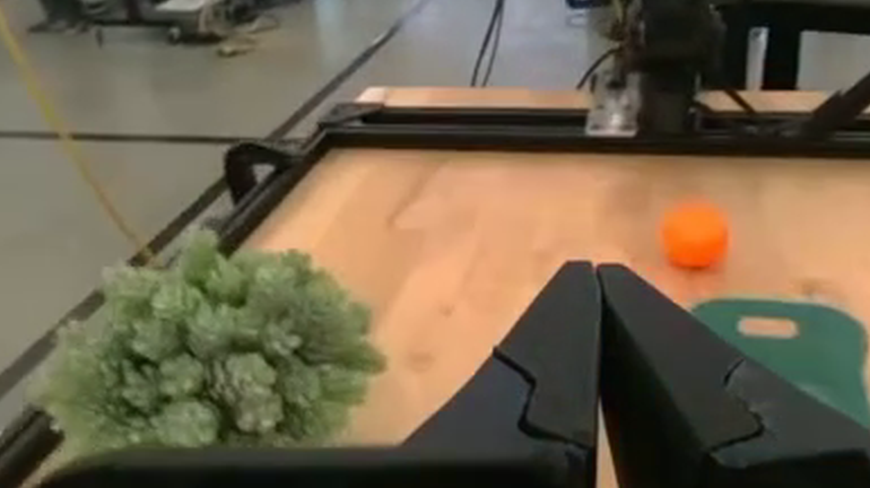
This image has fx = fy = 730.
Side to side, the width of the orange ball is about 5.0 centimetres.
